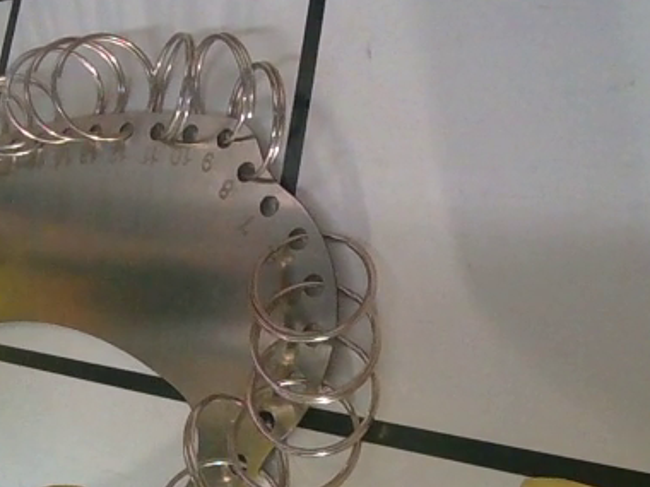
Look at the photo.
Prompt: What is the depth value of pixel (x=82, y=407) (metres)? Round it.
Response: about 0.15 metres

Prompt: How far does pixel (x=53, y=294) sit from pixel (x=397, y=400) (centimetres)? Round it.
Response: about 9 centimetres

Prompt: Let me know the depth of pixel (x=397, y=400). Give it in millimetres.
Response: about 114 millimetres

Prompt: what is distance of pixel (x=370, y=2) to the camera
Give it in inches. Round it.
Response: about 5 inches

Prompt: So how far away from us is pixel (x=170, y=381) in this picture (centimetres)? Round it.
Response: about 13 centimetres

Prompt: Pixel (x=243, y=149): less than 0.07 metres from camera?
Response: no

